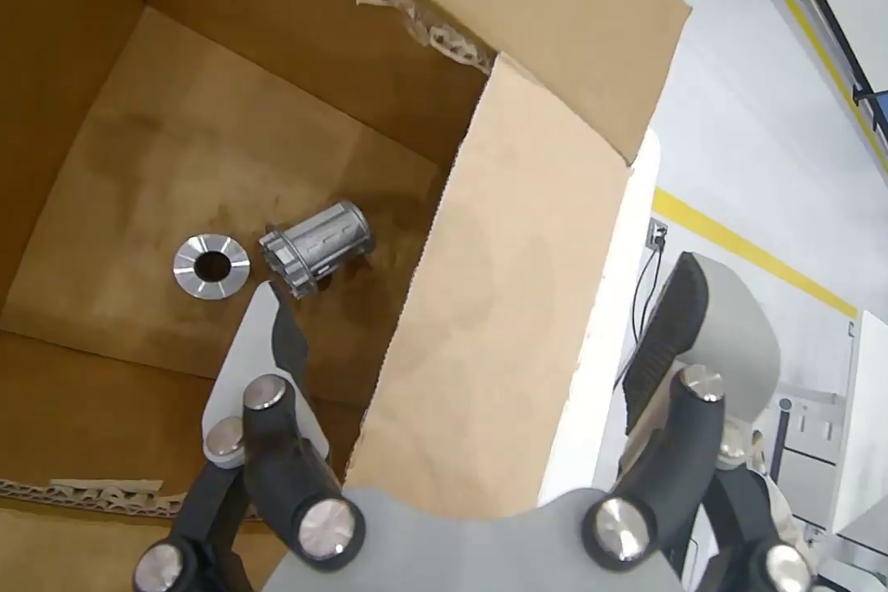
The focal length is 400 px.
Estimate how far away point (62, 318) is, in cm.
23.2
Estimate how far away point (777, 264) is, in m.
1.970
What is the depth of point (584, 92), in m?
0.226
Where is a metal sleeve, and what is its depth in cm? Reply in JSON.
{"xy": [317, 247], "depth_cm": 26.9}
